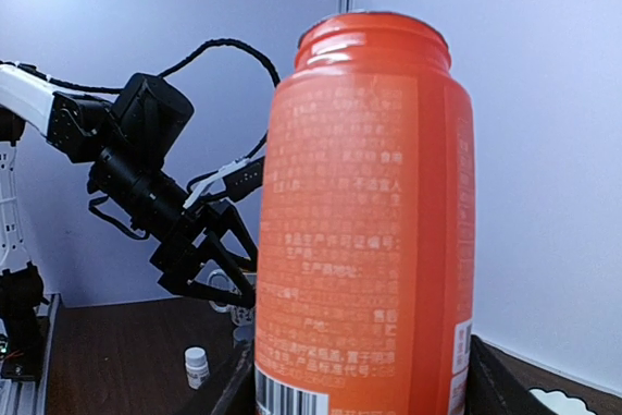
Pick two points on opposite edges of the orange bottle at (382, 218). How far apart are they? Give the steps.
Physical size: about 4.7 cm
Edges: (262, 216), (475, 221)
Size in the image = sqrt((475 - 262)^2 + (221 - 216)^2) = 213 px
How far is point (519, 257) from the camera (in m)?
0.588
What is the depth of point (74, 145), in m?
0.285
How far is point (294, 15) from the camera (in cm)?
89.4
